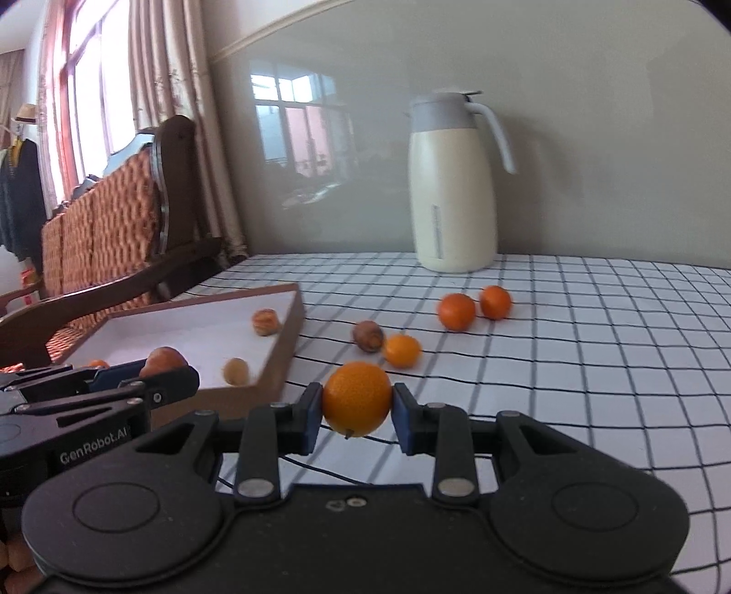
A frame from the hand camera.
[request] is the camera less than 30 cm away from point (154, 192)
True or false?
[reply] false
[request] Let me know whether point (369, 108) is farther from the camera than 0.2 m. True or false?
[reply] true
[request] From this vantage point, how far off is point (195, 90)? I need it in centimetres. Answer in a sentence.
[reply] Measured from the camera, point (195, 90) is 65 cm away.
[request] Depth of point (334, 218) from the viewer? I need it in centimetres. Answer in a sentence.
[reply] From the lens, point (334, 218) is about 71 cm away.
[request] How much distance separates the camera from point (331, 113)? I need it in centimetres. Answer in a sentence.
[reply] Point (331, 113) is at a depth of 61 cm.
